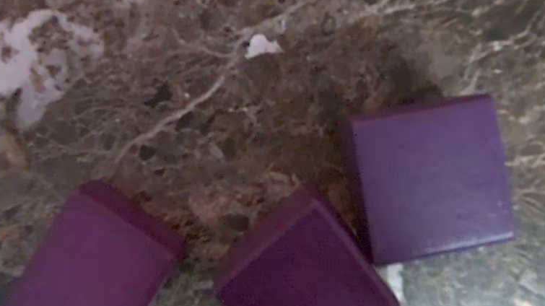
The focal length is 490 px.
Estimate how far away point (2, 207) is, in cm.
12.7
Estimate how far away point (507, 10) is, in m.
0.129
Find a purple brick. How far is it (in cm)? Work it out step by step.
Position in the image: (426, 154)
Opposite edges: (359, 193), (505, 163)
Span in pixels = √((505 - 359)² + (193 - 163)²) = 149 px
Actual span ≈ 3.1 cm
Depth = focal length · actual span / span in pixels = 490 · 3.1 / 149 = 10.2 cm
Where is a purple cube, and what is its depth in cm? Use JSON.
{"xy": [108, 253], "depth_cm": 11.3}
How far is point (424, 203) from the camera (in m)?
0.100
